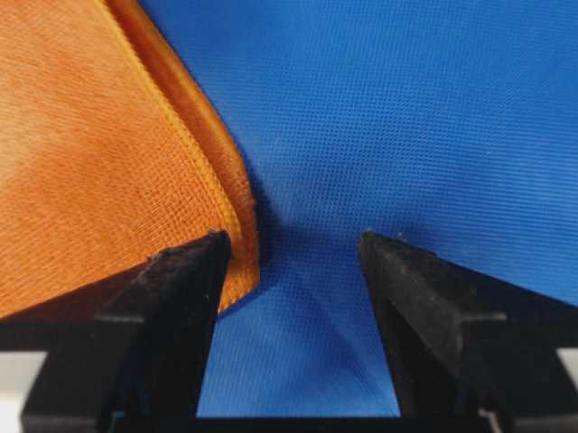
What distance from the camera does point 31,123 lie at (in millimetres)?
195

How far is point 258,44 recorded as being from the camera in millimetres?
207

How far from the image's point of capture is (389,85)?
204 millimetres

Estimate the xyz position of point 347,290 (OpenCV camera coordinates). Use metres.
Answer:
(0.020, 0.021, 0.192)

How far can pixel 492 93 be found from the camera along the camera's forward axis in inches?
7.84

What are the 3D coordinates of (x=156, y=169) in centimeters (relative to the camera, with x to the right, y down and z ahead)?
(-4.2, -1.8, 19.1)

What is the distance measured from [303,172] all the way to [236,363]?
0.067 m

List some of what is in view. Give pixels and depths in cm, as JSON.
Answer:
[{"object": "towel", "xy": [90, 180], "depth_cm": 19.1}]

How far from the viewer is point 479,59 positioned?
0.200 m

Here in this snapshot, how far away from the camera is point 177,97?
0.196 m

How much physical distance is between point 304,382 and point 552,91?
129 millimetres

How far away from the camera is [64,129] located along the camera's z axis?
19.4cm

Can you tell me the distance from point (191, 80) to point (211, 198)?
4.4 cm

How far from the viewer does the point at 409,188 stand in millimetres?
197
